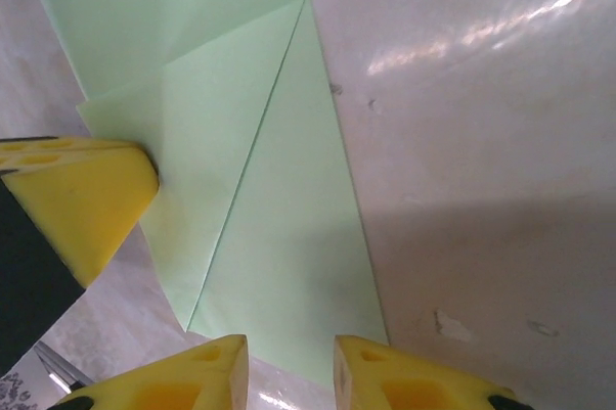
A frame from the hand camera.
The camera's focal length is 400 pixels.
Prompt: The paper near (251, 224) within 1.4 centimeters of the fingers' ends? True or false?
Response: False.

